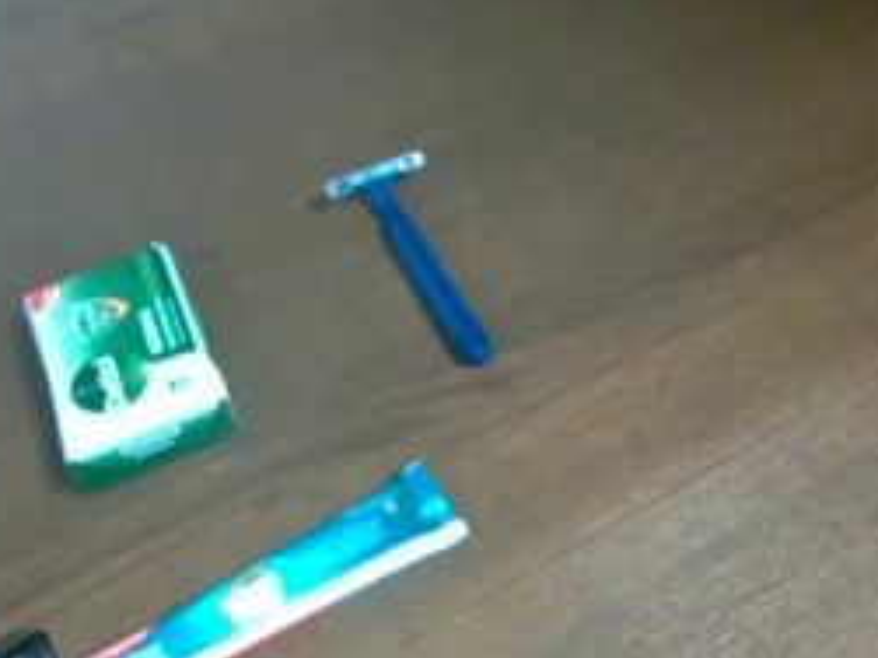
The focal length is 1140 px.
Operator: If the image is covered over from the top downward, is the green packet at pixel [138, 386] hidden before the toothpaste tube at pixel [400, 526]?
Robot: yes
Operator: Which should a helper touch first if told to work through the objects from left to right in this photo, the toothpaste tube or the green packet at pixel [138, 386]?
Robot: the green packet
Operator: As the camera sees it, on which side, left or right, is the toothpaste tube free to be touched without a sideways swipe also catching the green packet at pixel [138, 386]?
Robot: right
